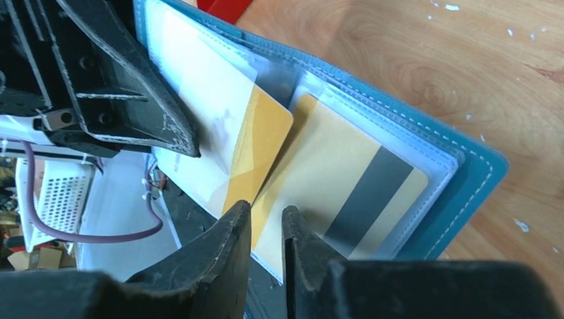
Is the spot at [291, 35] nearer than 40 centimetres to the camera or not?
yep
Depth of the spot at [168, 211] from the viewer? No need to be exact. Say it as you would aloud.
forty-six centimetres
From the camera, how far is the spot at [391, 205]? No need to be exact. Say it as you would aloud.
twelve centimetres
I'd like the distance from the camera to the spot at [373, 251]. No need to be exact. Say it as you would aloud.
twelve centimetres
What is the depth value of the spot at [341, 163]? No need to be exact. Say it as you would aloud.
twelve centimetres
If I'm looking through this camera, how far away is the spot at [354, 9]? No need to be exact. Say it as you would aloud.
twenty-six centimetres
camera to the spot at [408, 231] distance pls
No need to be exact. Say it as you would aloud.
twelve centimetres
